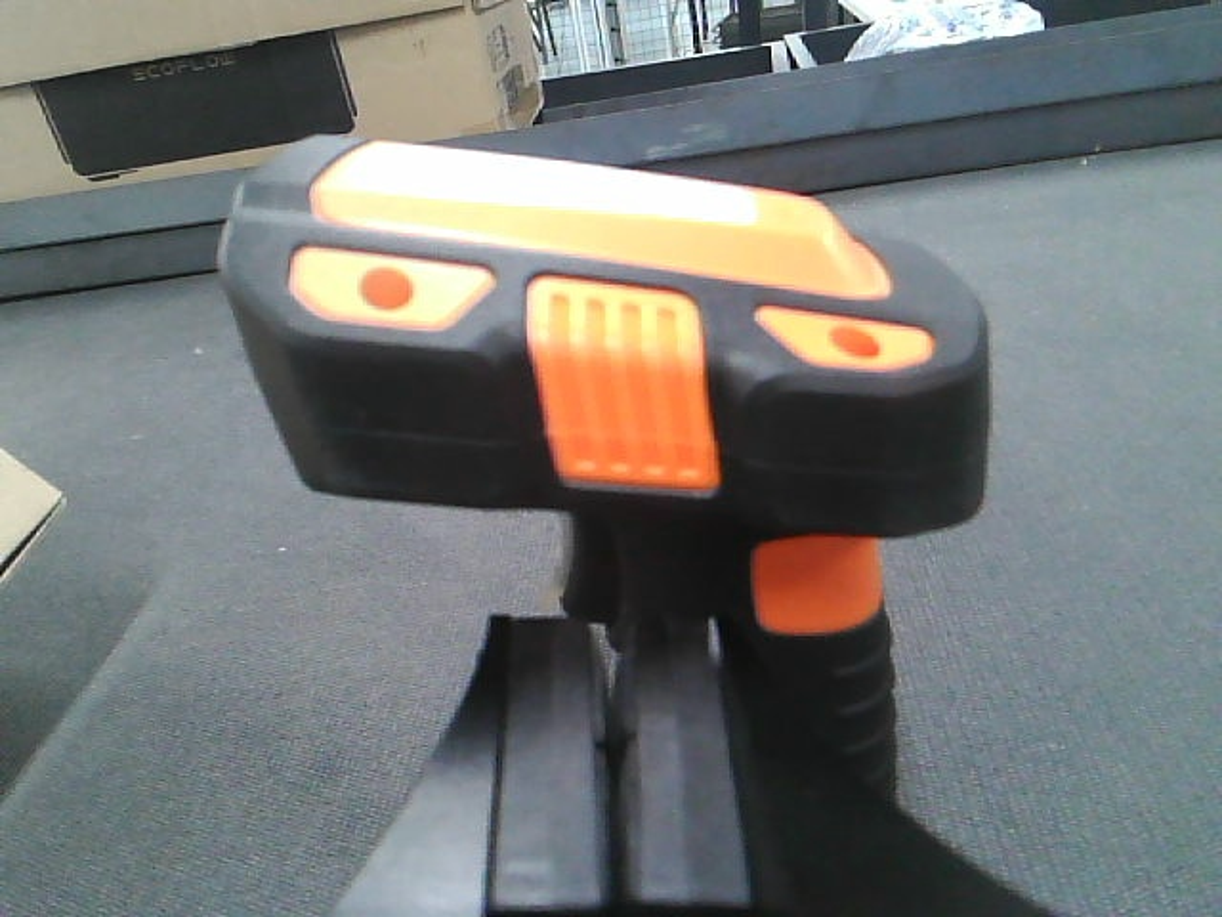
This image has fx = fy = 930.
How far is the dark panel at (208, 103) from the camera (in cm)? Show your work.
Physical size ≈ 23.7 cm
Edge pixels: (54, 131), (343, 79)
Size in the image = sqrt((343 - 54)^2 + (131 - 79)^2) = 294 px
Distance from the camera = focal length * physical size / size in the image = 930 * 23.7 / 294 = 75.0 cm
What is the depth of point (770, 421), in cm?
9.9
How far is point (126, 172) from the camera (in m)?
0.739
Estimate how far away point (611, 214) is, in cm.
11.0
